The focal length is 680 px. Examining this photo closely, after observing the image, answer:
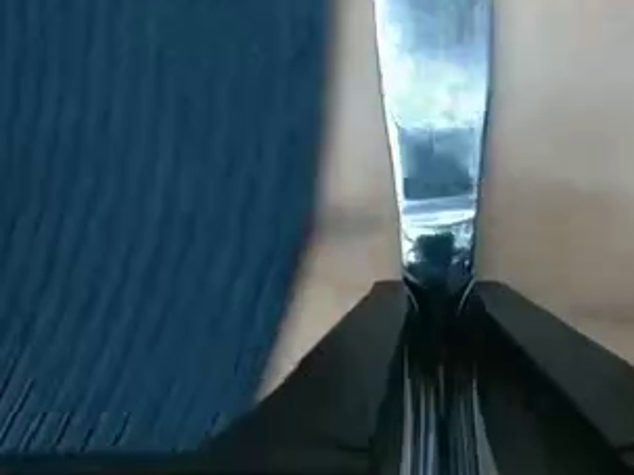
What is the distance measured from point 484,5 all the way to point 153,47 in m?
0.060

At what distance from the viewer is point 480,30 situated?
0.347 ft

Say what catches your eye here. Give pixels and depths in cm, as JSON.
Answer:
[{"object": "knife", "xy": [427, 40], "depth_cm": 10.8}]

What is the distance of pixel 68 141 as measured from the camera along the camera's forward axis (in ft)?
0.418

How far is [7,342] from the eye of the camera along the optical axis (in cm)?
13.1

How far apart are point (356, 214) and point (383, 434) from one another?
5.5 centimetres

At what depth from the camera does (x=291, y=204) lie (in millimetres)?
117

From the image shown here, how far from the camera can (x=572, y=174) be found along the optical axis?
10.4 centimetres

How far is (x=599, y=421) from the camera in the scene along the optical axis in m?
0.060

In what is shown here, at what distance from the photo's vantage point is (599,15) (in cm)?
10.2

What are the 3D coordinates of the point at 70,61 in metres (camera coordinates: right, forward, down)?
(-0.046, 0.128, -0.033)

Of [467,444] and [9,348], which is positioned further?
[9,348]

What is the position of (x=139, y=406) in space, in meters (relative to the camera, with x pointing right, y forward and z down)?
(-0.032, 0.127, 0.031)

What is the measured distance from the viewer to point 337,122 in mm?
114

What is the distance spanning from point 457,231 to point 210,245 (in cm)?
4.5

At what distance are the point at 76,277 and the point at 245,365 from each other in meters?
0.036

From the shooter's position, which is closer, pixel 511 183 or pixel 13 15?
pixel 511 183
